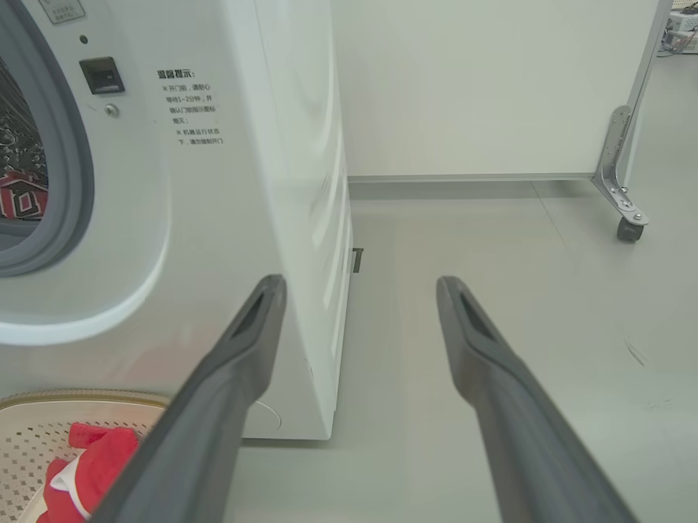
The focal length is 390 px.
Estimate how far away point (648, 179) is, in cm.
93.8
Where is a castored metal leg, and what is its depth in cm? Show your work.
Pixel: (607, 175)
Endpoints: (609, 125), (626, 240)
Apparent size = sqrt((626 - 609)^2 + (240 - 125)^2) = 116 px
Physical size ≈ 24.4 cm
Distance from the camera = focal length * physical size / apparent size = 390 * 24.4 / 116 = 82.0 cm
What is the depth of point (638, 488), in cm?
42.3
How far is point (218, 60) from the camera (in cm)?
20.9
